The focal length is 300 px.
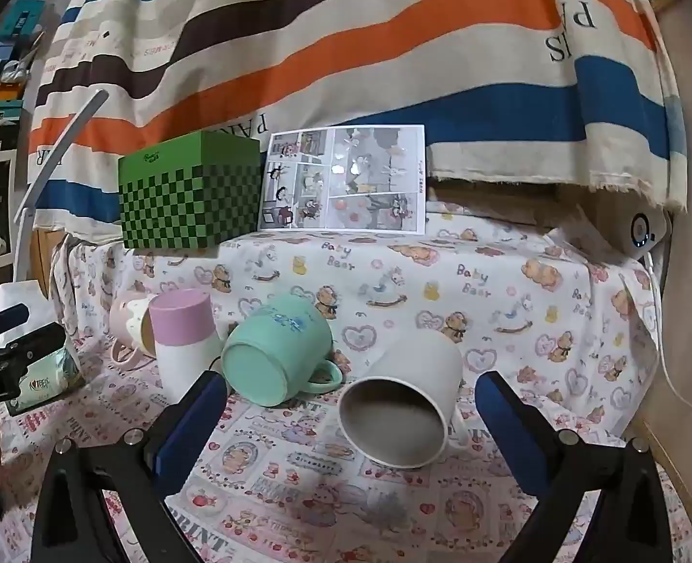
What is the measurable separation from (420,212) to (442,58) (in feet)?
0.676

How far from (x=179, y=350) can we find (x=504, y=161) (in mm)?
378

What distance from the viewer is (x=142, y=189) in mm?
306

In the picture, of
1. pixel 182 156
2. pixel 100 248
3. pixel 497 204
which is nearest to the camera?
pixel 182 156

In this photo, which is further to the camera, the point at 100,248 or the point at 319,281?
the point at 100,248

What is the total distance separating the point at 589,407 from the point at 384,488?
289 millimetres

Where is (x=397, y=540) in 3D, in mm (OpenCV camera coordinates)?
(31, 162, 132)

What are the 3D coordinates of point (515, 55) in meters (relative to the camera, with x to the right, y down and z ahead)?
(0.179, -0.244, 0.211)

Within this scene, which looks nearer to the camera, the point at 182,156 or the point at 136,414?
the point at 136,414

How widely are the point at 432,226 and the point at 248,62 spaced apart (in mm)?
373

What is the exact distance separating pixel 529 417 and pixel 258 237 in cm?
34.5

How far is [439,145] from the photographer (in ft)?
1.128

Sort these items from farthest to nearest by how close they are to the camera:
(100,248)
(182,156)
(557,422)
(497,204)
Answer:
(100,248), (497,204), (182,156), (557,422)

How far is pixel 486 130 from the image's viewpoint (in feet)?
0.903

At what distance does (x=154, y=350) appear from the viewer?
0.319 m

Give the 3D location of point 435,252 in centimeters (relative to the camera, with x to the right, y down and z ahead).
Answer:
(8.5, -2.7, 27.2)

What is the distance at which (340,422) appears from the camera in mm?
209

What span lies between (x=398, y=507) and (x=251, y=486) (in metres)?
0.107

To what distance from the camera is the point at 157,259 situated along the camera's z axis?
351mm

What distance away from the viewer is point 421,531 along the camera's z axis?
0.137 metres

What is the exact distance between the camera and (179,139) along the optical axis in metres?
0.274

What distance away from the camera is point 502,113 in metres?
0.252
